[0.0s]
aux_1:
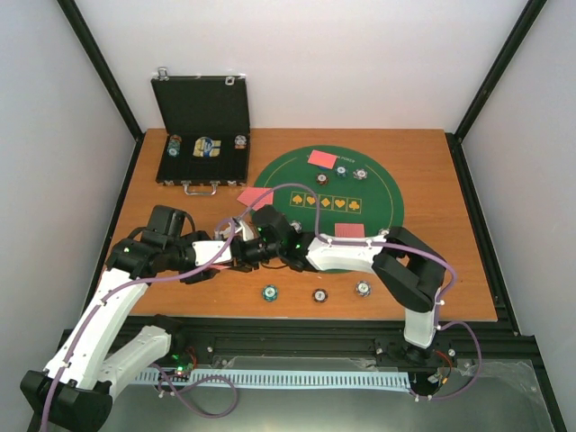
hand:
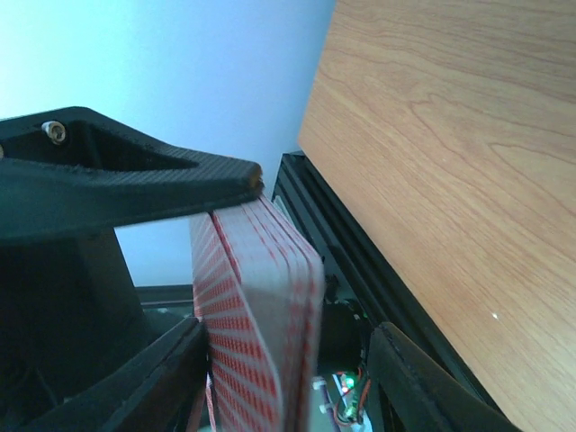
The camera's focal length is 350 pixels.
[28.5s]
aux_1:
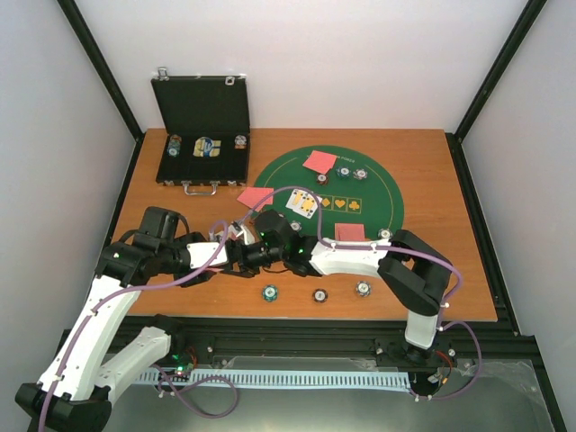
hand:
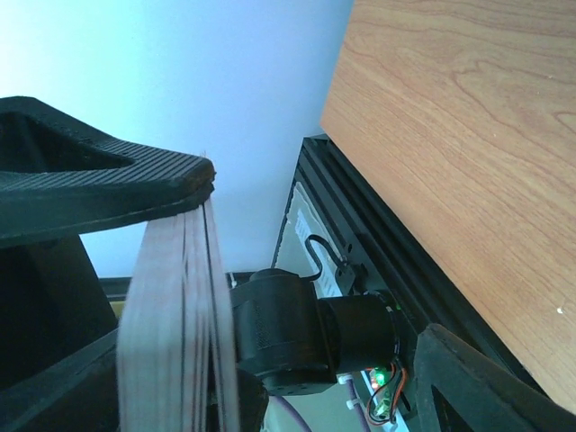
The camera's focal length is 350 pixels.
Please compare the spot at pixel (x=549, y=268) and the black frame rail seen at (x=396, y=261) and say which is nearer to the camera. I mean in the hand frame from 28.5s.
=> The spot at pixel (x=549, y=268) is in front.
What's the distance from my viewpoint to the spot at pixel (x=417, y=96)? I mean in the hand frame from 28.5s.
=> That's 28.6 cm.
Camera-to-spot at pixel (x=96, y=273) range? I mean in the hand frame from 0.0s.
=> Close to 13.2 cm.
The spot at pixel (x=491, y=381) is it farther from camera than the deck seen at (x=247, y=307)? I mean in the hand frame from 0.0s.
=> Yes
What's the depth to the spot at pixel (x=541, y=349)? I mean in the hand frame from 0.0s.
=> About 18.1 cm.
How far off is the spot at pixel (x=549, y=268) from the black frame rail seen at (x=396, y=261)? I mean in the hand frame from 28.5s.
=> Straight line: 14.2 cm.
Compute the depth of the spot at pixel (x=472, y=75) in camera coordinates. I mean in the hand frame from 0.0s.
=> 22.6 cm or so.
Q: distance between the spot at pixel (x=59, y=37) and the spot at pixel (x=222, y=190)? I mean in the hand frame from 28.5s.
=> Just about 27.1 cm.
